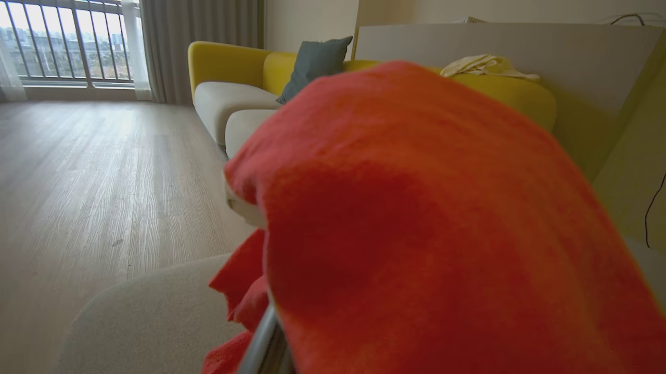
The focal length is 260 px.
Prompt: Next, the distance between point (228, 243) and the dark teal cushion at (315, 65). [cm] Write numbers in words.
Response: One hundred two centimetres

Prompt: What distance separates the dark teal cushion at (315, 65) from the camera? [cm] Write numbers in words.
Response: One hundred thirty-nine centimetres

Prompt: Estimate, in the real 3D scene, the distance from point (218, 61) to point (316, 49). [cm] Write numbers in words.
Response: One hundred twenty-three centimetres

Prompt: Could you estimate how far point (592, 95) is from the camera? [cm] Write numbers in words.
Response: Seventy-eight centimetres

